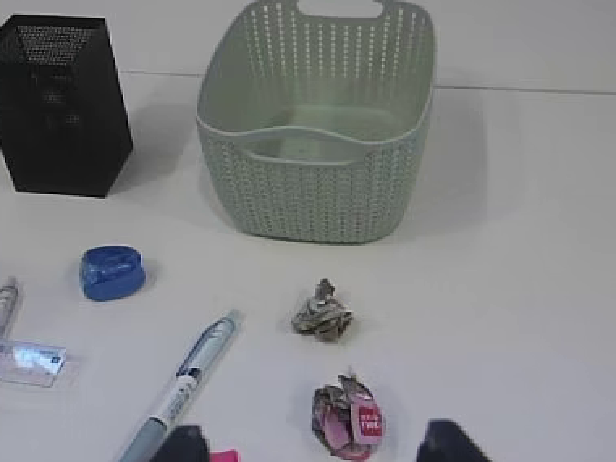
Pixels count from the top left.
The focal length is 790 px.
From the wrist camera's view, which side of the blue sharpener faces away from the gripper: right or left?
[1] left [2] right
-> [1]
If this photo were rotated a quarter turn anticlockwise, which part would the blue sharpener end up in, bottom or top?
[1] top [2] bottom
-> [2]
